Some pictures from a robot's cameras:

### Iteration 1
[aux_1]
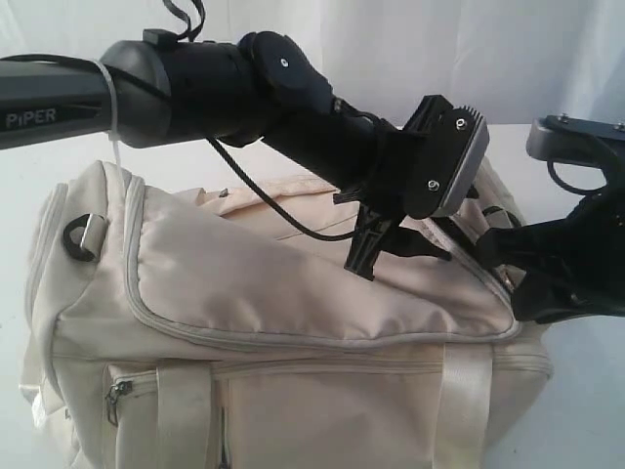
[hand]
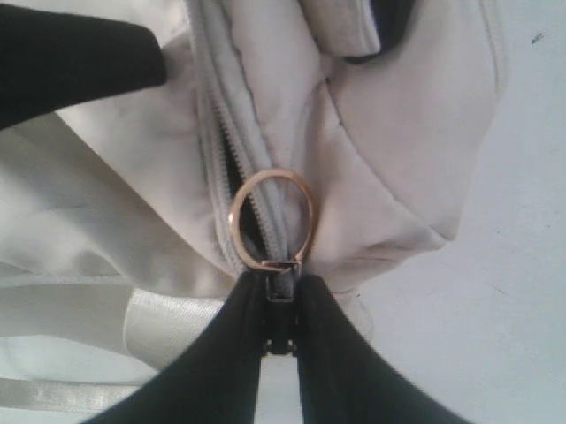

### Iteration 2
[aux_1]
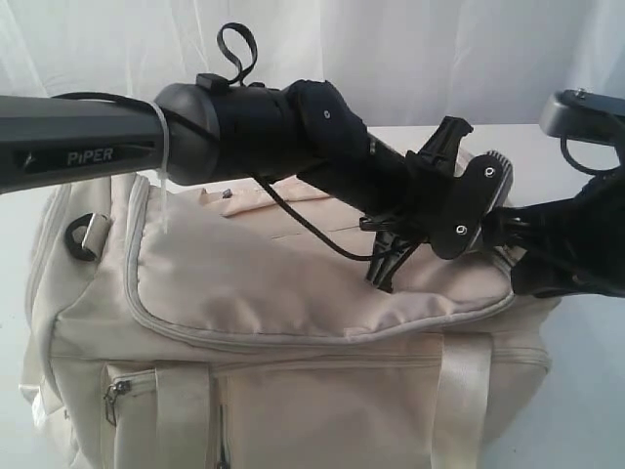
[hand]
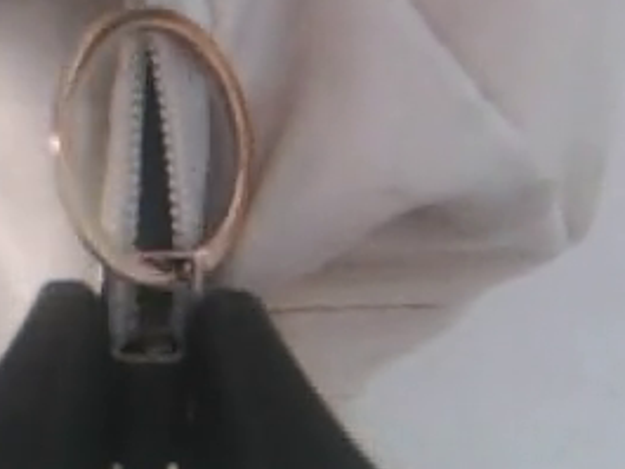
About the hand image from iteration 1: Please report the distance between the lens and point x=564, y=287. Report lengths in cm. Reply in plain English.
From where the picture was taken, point x=564, y=287 is about 25.0 centimetres away.

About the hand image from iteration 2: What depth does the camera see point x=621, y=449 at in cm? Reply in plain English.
The photo places point x=621, y=449 at a depth of 29.5 centimetres.

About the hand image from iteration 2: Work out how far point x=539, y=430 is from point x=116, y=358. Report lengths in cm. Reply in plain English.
The direct distance between point x=539, y=430 and point x=116, y=358 works out to 20.2 centimetres.

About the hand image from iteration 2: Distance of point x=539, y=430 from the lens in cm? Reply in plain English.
Point x=539, y=430 lies at roughly 29.7 centimetres from the camera.

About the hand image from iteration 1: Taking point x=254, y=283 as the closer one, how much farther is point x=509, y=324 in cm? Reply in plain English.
Along the optical axis, point x=509, y=324 is offset behind point x=254, y=283 by 14.9 centimetres.

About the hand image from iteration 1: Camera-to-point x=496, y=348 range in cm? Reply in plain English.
The distance from the camera to point x=496, y=348 is 26.0 centimetres.

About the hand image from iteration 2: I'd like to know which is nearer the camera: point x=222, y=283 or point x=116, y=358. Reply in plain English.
Of point x=222, y=283 and point x=116, y=358, the camera is closer to point x=116, y=358.

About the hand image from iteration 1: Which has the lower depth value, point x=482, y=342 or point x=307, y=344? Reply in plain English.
Between point x=482, y=342 and point x=307, y=344, the one more in the foreground is point x=307, y=344.

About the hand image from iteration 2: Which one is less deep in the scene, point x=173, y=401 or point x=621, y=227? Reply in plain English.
Between point x=173, y=401 and point x=621, y=227, the one more in the foreground is point x=173, y=401.

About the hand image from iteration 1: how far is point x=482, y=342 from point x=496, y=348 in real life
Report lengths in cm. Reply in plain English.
A straight line from point x=496, y=348 to point x=482, y=342 would be 0.8 centimetres long.

